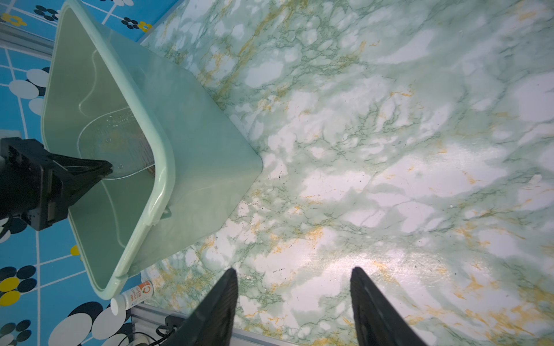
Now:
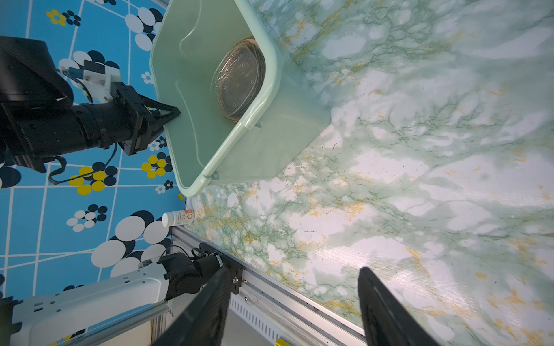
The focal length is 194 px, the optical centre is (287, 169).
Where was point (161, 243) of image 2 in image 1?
[119, 332]
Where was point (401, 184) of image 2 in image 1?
[350, 198]
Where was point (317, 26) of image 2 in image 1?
[235, 58]
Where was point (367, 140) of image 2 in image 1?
[309, 162]
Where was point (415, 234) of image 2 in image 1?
[376, 246]
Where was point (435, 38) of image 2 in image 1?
[343, 52]
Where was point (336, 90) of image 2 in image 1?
[268, 118]
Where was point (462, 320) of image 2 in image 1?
[439, 320]
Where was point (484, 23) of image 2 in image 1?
[380, 32]
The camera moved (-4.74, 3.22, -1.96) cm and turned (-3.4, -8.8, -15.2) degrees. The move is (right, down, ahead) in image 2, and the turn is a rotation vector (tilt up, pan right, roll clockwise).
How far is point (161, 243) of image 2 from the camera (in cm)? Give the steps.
In image 1: (119, 332)
Lens distortion: small, but non-square pixels can throw off triangulation
Estimated depth ≈ 71.0 cm
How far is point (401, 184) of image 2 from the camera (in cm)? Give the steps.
In image 1: (350, 198)
Lens distortion: small
Without the rotation = (350, 198) rotated by (3.4, 8.8, 15.2) degrees = (375, 208)
Disparity in x = 375 - 401 = -26 px
Pixels from centre = 375 - 287 = 88 px
Depth = (focal length × move right - pixels from centre × move ahead) / disparity = (194 × (-4.74) - 88 × (-1.96)) / (-26) = (-919.56 - (-172.48)) / (-26) = -747.08 / (-26) = 28.7 cm
